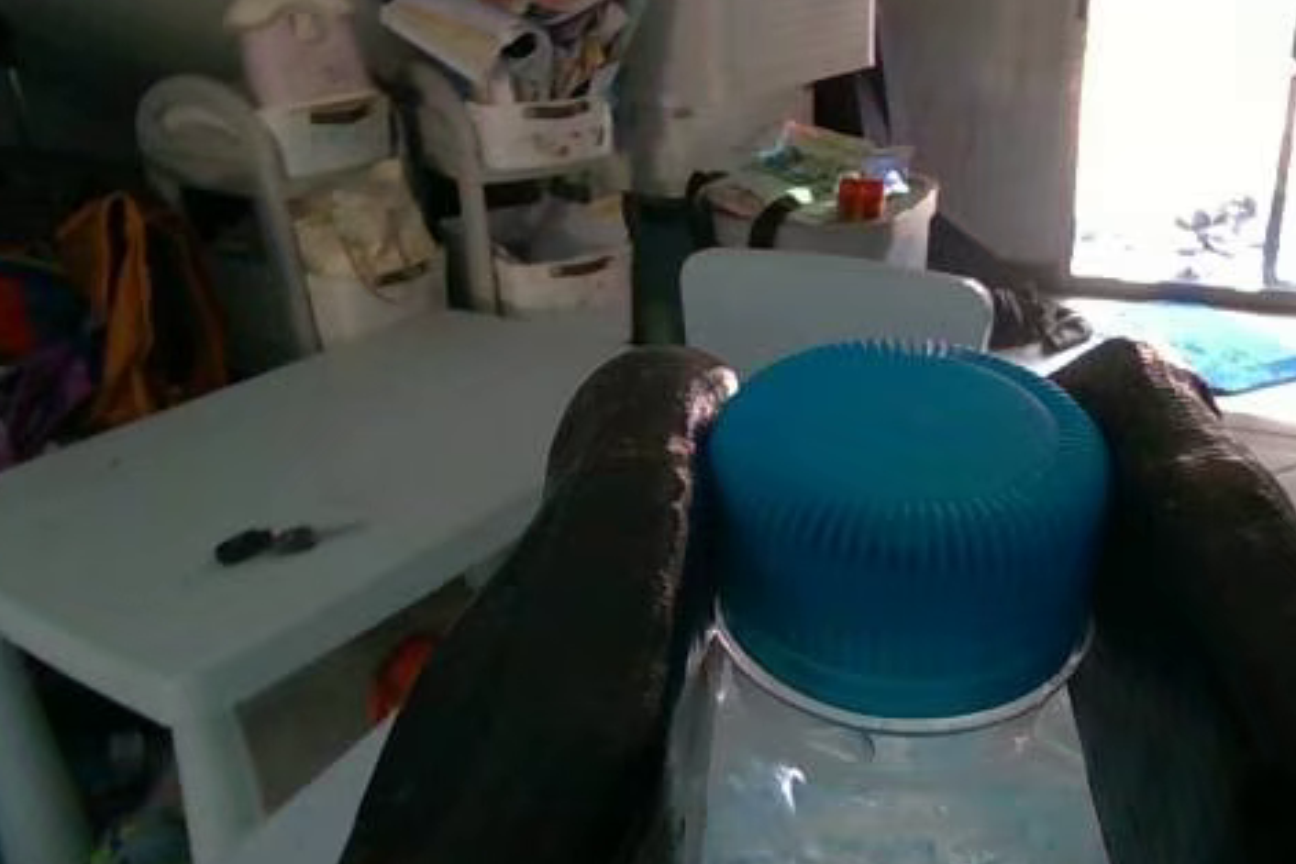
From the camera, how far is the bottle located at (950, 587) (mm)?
Maybe 71 millimetres.
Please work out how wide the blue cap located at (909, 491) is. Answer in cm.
Around 2.6 centimetres across.
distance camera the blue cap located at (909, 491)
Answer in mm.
The camera is 73 millimetres from the blue cap located at (909, 491).
